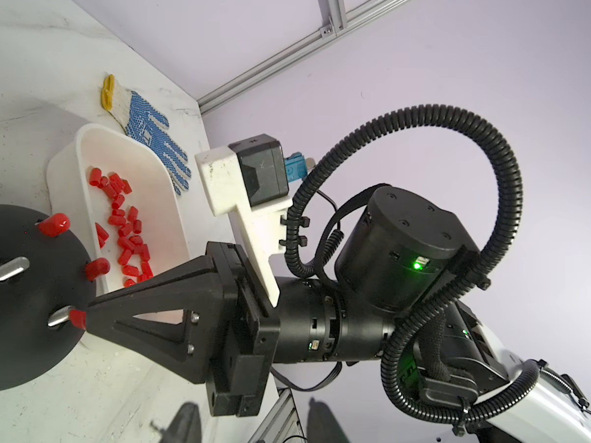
Measured from the fingertips, the white tray located at (x=61, y=167) is 350 millimeters away.
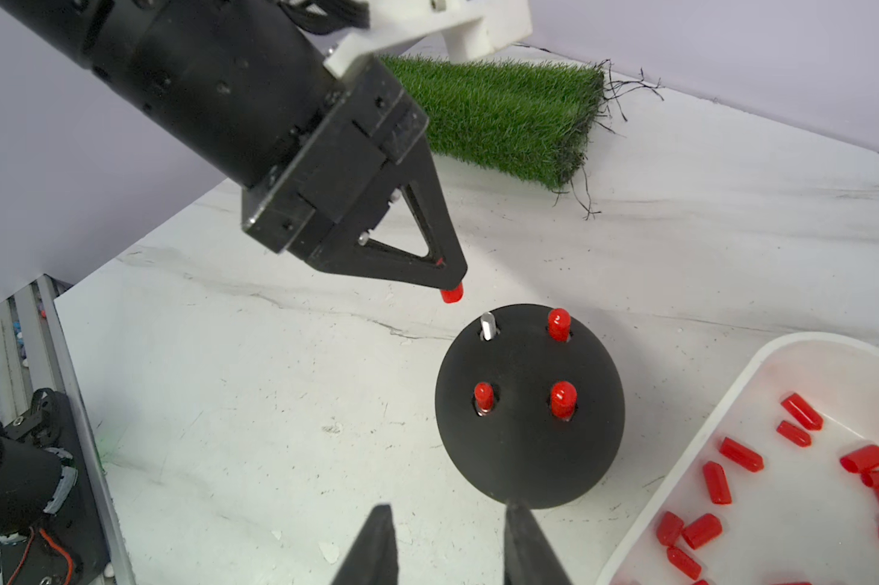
Measured from the fingertips, the white tray located at (x=797, y=366) is 288 millimeters away.
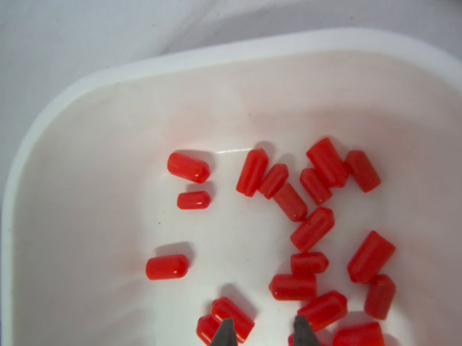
Measured from the fingertips, the white tray located at (x=257, y=49) is 94 millimeters away.
